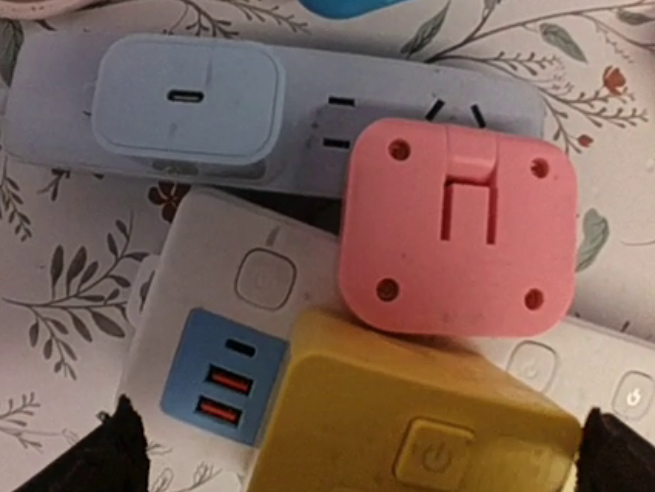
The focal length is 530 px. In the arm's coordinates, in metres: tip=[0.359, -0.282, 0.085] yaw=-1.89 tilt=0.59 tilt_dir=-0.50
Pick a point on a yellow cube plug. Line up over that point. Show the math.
Yellow cube plug: at (407, 451)
Where the gripper would land: (362, 448)
Offset right in the image ~ 0.006 m
Offset up in the image ~ 0.004 m
Image right, in the arm's axes = (cos(yaw), sin(yaw)) = (cos(-1.89), sin(-1.89)) = (-0.314, -0.949)
Image up, in the arm's axes = (-sin(yaw), cos(yaw)) = (0.949, -0.314)
Move = offset right * image right + offset up * image up = 0.006 * (-0.314, -0.949) + 0.004 * (0.949, -0.314) = (0.002, -0.007) m
Target = tip + move = (0.359, -0.282) + (0.002, -0.007) = (0.361, -0.289) m
Length of the move = sqrt(0.002**2 + (-0.007)**2) = 0.007 m
Already lined up (within 0.02 m)? 0.007 < 0.02, so yes
